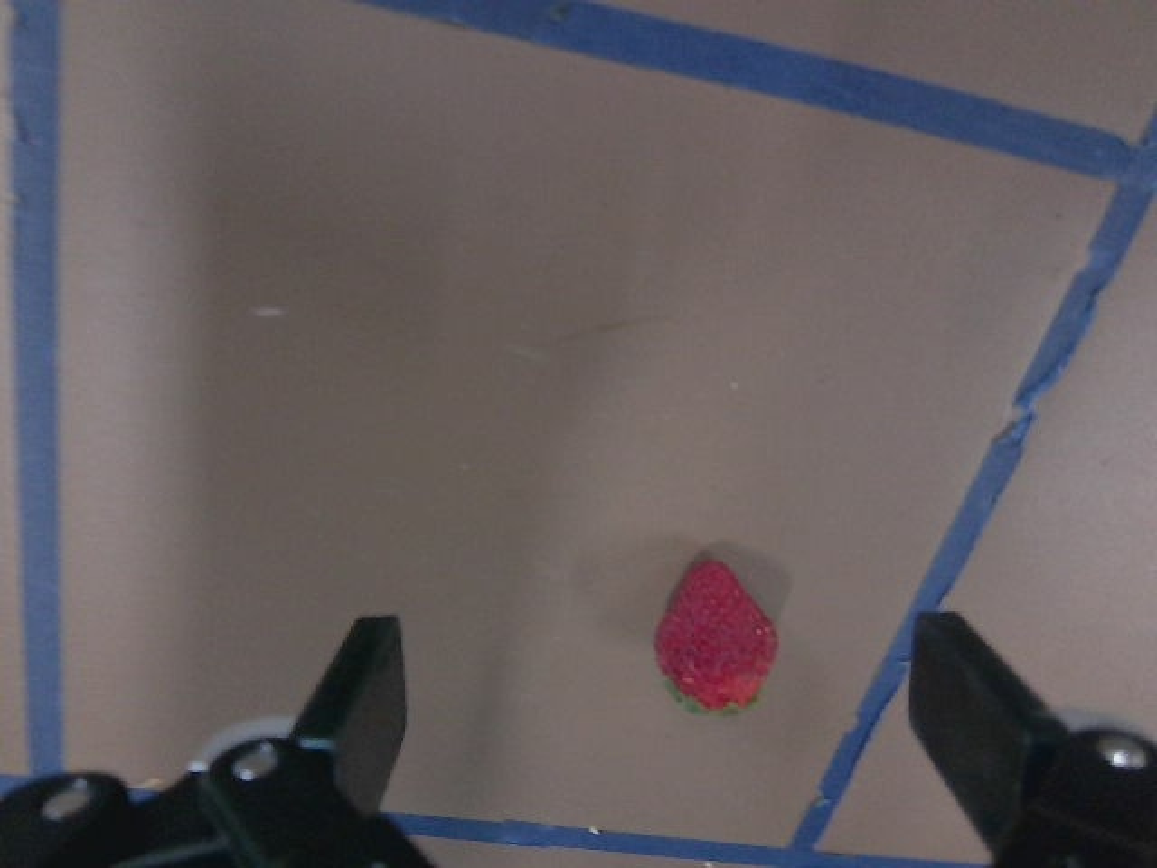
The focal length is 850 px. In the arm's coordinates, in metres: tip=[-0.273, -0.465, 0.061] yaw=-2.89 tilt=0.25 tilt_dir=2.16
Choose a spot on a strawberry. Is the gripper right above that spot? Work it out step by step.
Strawberry: pixel (716, 642)
Spot straight below the gripper: (621, 472)
Gap right in the image ~ 0.021 m
Gap up in the image ~ -0.036 m
Image right, in the arm's axes = (cos(yaw), sin(yaw)) = (cos(-2.89), sin(-2.89)) = (-0.969, -0.249)
Image up, in the arm's axes = (-sin(yaw), cos(yaw)) = (0.249, -0.969)
Move = gap right * image right + gap up * image up = 0.021 * (-0.969, -0.249) + (-0.036) * (0.249, -0.969) = (-0.029, 0.030) m
Goal = tip + move = (-0.273, -0.465) + (-0.029, 0.030) = (-0.302, -0.435) m
Distance to move = sqrt((-0.029)**2 + 0.030**2) = 0.042 m
Lined up (within 0.02 m)? 0.042 >= 0.02, so no
